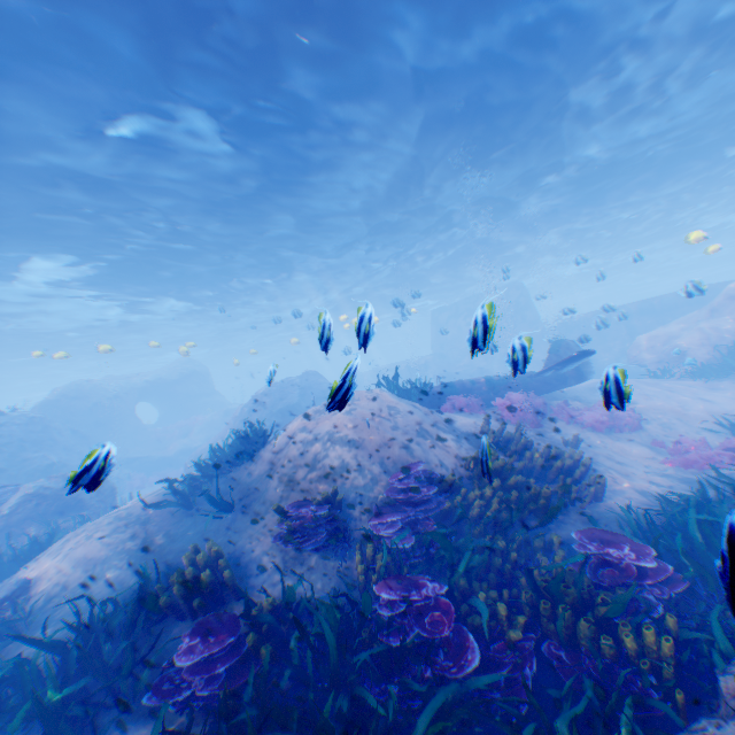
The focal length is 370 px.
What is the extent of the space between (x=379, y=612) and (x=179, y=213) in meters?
17.0

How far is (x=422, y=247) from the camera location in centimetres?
2522

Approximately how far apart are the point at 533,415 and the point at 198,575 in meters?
10.6

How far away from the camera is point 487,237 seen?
2553cm

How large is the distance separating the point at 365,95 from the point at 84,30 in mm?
7121

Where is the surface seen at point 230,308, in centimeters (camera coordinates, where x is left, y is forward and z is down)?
(1165, 3120, -502)

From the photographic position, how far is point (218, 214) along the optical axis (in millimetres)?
16547

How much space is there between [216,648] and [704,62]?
21126mm

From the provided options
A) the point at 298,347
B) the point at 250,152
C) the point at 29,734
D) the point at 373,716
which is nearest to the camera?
the point at 373,716

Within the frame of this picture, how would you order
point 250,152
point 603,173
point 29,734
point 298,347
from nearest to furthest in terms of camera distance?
point 29,734, point 250,152, point 603,173, point 298,347

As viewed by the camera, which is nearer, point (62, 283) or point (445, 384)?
point (445, 384)

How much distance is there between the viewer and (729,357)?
666 inches

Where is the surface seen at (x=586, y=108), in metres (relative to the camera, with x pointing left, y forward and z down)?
(-8.30, 13.95, -9.83)

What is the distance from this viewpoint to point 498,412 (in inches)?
514

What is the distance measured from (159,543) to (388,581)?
6120 millimetres

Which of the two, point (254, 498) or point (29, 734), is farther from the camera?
point (254, 498)

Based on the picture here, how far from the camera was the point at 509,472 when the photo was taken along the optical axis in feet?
24.8

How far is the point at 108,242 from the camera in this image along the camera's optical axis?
17.3 meters

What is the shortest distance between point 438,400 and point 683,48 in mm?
13923

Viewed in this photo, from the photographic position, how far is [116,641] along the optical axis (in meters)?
5.93

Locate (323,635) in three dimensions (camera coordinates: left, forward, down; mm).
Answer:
(528, 4387, 3201)

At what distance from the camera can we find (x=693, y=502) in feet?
22.7

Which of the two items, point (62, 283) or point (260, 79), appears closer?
point (260, 79)
